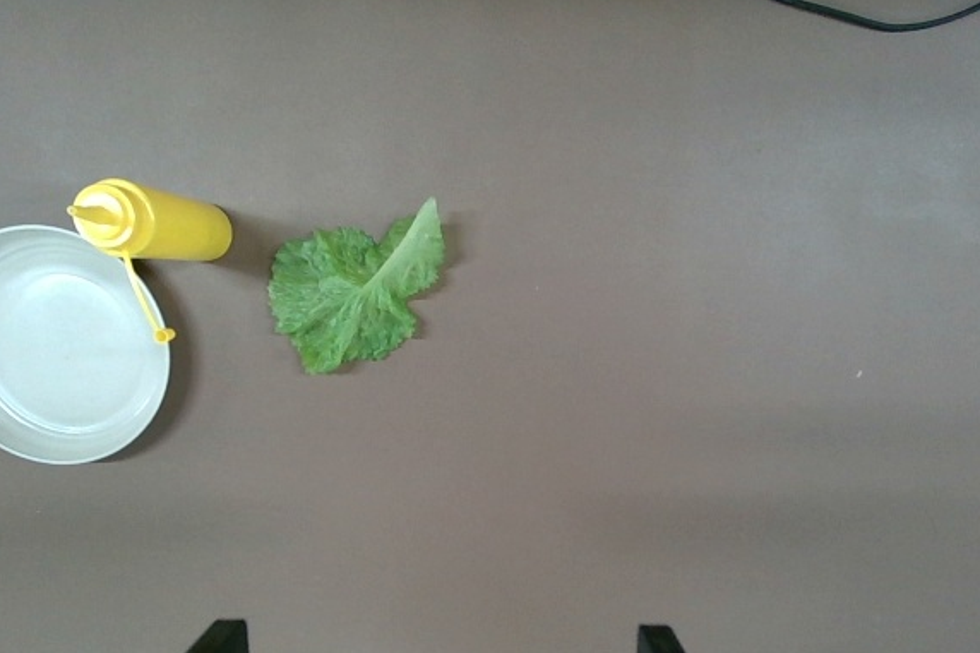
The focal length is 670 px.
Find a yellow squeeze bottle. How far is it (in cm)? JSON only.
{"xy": [156, 221], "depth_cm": 41.8}
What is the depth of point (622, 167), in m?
0.53
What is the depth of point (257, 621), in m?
0.61
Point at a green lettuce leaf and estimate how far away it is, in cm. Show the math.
Pixel: (357, 292)
Edge pixels: (272, 316), (440, 268)
Size in pixels = √((440 − 272)² + (316 − 268)²) = 175 px
Physical size ≈ 14.7 cm
Depth = focal length × physical size / size in pixels = 670 × 14.7 / 175 = 56.3 cm
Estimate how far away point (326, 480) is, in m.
0.59
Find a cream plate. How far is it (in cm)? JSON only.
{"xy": [50, 341], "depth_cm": 56.2}
